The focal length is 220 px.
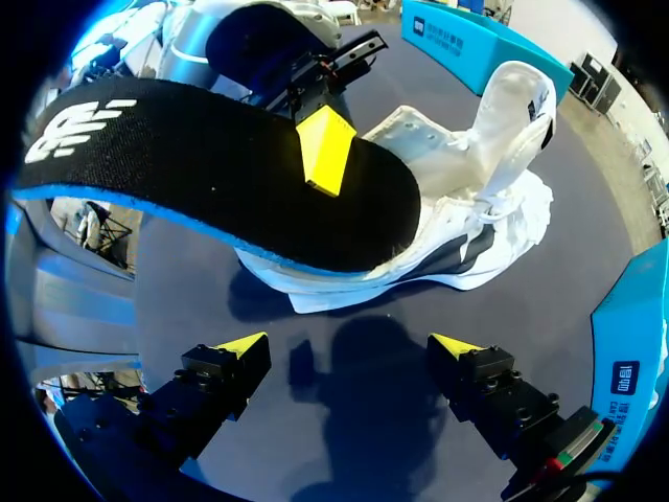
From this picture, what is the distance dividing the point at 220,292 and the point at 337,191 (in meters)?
0.186

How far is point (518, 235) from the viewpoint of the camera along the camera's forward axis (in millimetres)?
138

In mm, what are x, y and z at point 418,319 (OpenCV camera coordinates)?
(62, 55, 184)

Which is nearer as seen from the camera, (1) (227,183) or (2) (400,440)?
(1) (227,183)

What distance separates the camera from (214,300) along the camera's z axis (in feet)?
0.669

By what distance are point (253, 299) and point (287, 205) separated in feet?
0.502

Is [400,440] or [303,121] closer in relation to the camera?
[303,121]

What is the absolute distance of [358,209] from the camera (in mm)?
104

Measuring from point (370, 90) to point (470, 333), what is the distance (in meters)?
0.366

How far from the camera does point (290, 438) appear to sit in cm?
15.8

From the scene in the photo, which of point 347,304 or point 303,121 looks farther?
point 347,304

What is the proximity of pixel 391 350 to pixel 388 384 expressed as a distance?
3.2cm

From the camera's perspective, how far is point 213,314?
20.0 centimetres

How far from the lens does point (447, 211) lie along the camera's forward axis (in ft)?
0.310

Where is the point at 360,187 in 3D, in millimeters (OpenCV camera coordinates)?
(6, -35, 106)

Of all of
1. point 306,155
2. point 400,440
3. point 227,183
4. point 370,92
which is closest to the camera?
point 227,183

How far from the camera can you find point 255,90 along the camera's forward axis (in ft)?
0.385

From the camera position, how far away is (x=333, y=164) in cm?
9.2

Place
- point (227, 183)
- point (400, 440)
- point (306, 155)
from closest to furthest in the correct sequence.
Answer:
1. point (227, 183)
2. point (306, 155)
3. point (400, 440)

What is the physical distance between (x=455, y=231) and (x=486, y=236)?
0.052 meters

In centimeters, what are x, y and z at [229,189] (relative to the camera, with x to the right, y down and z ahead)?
(-4.1, -2.3, 6.4)

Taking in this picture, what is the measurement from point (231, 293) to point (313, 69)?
0.696 ft

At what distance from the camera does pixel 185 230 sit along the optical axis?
0.234 metres
